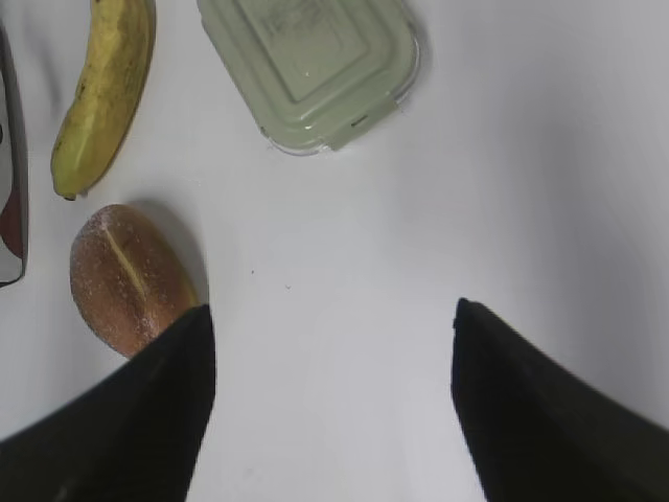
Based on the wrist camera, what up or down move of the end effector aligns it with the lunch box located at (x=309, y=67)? The gripper's vertical error to the lunch box, expressed in its own frame, is 1.5 in up.
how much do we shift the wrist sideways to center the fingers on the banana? The side offset from the fingertips to the banana works out to 6.3 in left.
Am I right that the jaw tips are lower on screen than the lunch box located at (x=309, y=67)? Yep.
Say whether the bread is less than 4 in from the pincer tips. Nope.
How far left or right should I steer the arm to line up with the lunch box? Relative to the jaws, the side-to-side position of the lunch box is 0.3 in left.
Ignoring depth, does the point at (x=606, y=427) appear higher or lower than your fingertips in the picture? The point at (x=606, y=427) is lower in the picture.
